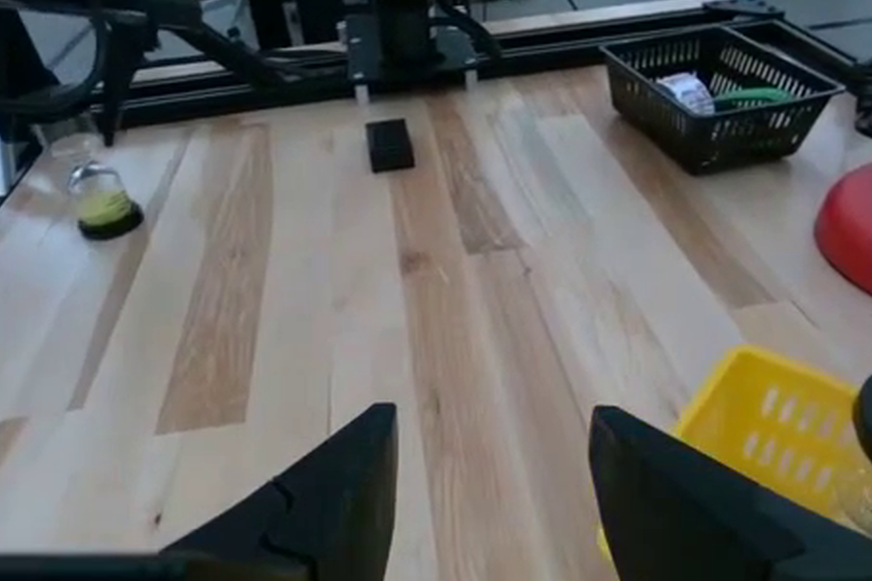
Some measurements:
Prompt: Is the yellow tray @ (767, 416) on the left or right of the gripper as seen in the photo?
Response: Should be right.

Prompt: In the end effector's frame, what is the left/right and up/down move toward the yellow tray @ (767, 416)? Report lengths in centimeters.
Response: Move the gripper 12.2 centimeters to the right and 6.6 centimeters down.

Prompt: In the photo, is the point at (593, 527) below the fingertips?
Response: Yes.

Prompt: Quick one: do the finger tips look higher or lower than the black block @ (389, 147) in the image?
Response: The finger tips are lower in the image.

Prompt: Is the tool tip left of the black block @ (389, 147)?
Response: No

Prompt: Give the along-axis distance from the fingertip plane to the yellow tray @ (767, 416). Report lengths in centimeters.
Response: The yellow tray @ (767, 416): 12.6 centimeters.

